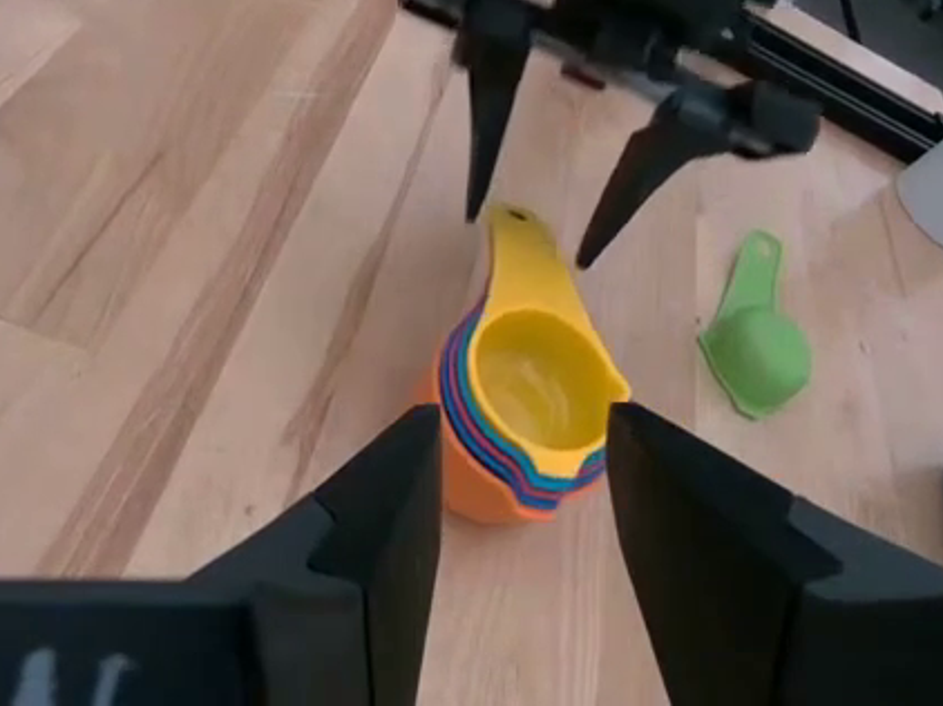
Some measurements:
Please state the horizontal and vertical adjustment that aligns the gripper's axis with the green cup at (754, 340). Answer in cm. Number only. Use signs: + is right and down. 15.4, 9.9
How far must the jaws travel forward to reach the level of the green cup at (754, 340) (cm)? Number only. 26.6
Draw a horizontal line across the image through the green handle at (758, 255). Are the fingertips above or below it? below
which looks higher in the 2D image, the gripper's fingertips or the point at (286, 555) the gripper's fingertips
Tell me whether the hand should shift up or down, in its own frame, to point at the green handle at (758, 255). down
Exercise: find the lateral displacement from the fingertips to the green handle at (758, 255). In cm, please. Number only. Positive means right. 18.9
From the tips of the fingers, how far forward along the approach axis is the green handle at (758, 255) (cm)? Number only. 35.6
